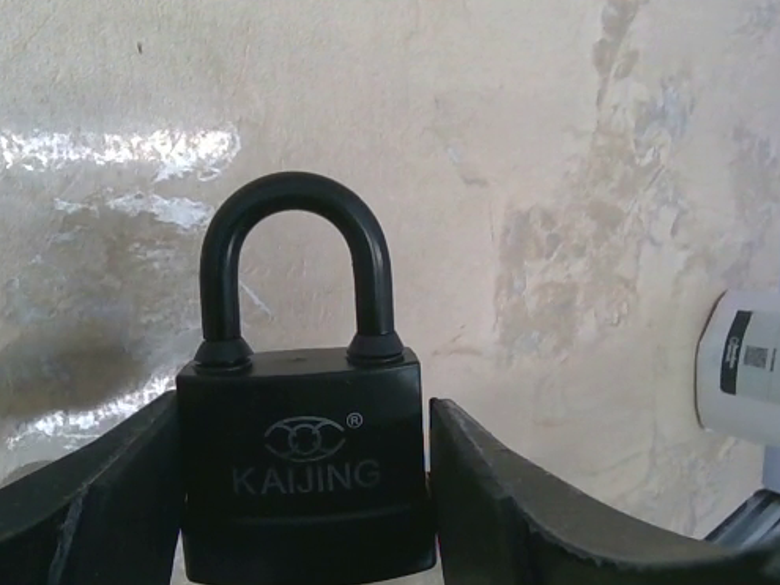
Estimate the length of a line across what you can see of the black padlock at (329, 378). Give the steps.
Actual size ≈ 5.1 cm
Endpoints: (176, 385), (419, 375)
Size in the image = √((419 − 176)² + (385 − 375)²) = 243 px
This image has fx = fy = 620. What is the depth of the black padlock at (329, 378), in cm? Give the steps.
Depth = focal length × actual size ÷ size in the image = 620 × 5.1 ÷ 243 = 13.0 cm
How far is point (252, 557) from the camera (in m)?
0.13
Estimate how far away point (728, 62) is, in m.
0.42
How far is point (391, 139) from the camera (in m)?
0.25
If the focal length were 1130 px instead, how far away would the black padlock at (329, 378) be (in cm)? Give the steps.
Depth = focal length × actual size ÷ size in the image = 1130 × 5.1 ÷ 243 = 23.7 cm
